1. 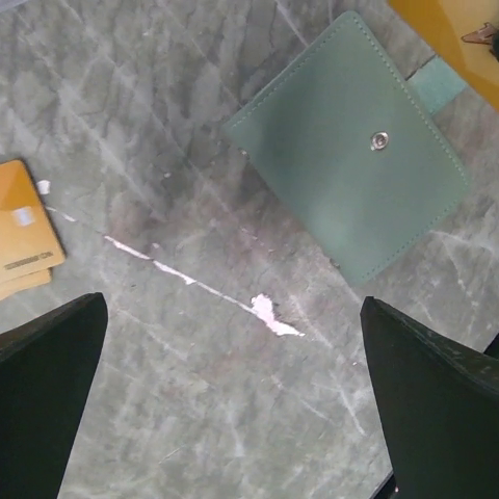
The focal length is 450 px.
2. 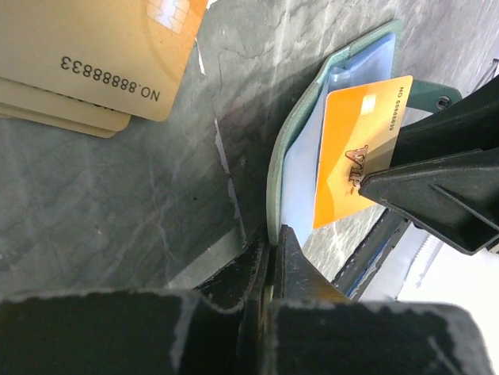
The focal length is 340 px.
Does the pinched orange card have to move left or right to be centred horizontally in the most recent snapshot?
Left.

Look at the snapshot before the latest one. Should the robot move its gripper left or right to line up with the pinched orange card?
Right.

